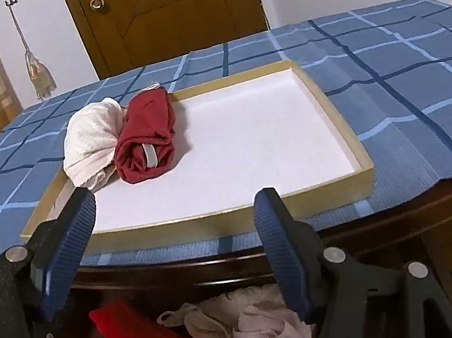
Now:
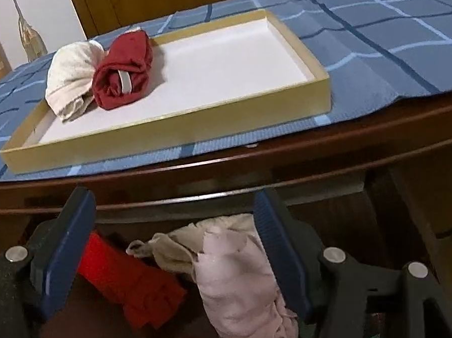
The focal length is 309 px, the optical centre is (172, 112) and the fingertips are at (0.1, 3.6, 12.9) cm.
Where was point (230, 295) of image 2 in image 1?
out of view
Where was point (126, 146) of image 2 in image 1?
[159, 238]
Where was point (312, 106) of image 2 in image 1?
[354, 193]
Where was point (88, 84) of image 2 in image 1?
[109, 155]
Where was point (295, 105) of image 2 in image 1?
[338, 196]
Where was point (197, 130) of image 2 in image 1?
[235, 224]
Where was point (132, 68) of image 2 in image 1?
[156, 141]
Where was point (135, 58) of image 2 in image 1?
[159, 130]
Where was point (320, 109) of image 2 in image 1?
[361, 194]
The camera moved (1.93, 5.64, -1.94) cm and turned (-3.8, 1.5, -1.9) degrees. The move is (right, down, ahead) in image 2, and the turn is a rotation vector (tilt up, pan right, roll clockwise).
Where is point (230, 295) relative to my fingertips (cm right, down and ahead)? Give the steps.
Match in image 1: out of view, so can't triangulate
Depth by eye ≈ 21.9 cm
Right of the camera ≈ 4.8 cm
Down from the camera ≈ 15.1 cm
From the fingertips = (right, down, depth) − fingertips = (4.8, 15.1, 21.9) − (0.1, 3.6, 12.9) = (4.7, 11.5, 9.0) cm
Would the fingertips close on that exact spot? no
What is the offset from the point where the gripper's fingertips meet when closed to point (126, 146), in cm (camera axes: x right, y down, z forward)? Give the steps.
Match in image 1: (159, 238)
Lens distortion: too large to triangulate
Depth by eye ≈ 25.2 cm
Right of the camera = (x − centre x) × depth / focal length = (126 − 172) × 25.2 / 309 = -3.8 cm
Down from the camera = (y − centre y) × depth / focal length = (146 − 112) × 25.2 / 309 = 2.8 cm
From the fingertips = (right, down, depth) − fingertips = (-3.8, 2.8, 25.2) − (0.1, 3.6, 12.9) = (-3.9, -0.8, 12.3) cm
Would the fingertips close on that exact spot? no
